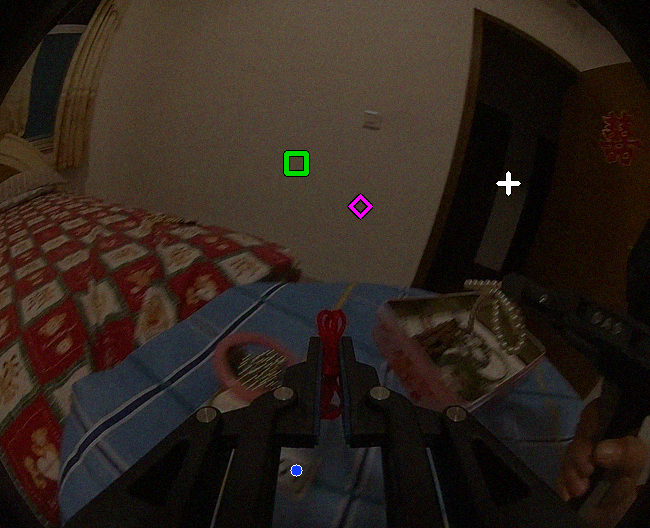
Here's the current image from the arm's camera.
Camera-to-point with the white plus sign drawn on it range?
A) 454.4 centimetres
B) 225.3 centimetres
B) 225.3 centimetres
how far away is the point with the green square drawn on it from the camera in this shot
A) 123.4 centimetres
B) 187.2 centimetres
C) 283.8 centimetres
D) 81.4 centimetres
A) 123.4 centimetres
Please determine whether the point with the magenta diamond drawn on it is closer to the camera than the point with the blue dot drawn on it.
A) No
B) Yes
A) No
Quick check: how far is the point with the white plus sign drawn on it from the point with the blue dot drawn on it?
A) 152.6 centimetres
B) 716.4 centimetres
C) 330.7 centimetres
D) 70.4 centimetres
C) 330.7 centimetres
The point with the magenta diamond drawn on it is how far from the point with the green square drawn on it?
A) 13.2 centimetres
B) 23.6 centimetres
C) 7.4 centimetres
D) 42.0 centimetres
D) 42.0 centimetres
